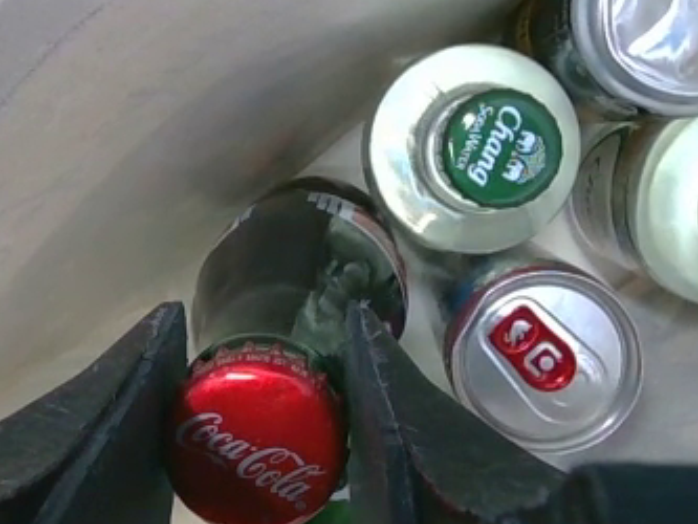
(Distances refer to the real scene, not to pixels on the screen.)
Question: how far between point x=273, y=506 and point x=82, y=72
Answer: The direct distance between point x=273, y=506 and point x=82, y=72 works out to 78 mm.

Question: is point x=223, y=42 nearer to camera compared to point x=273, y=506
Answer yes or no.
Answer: No.

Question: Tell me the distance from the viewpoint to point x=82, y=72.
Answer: Relative to the camera, point x=82, y=72 sits at a depth of 137 mm.

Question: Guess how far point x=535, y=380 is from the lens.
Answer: Looking through the camera, point x=535, y=380 is about 230 mm away.

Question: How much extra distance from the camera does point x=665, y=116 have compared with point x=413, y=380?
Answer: Seen from the camera, point x=665, y=116 lies further off than point x=413, y=380 by about 105 mm.

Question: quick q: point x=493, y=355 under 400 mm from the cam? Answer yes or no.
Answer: Yes.

